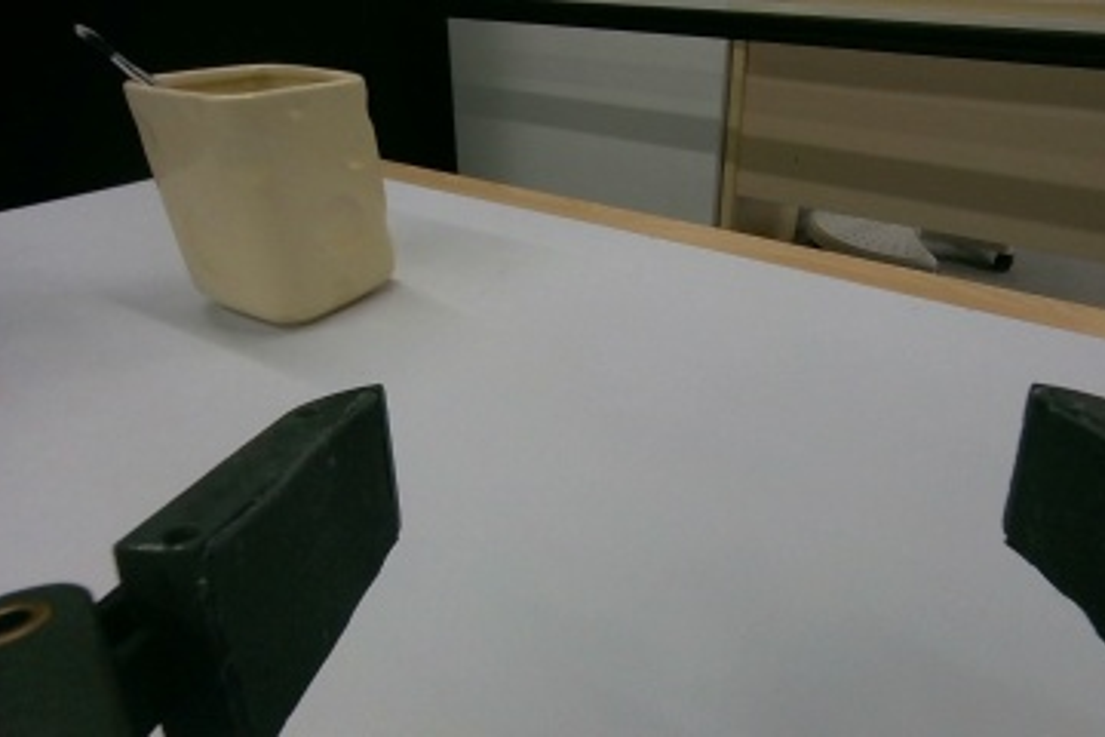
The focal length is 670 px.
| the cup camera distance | 29 centimeters |
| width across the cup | 10 centimeters |
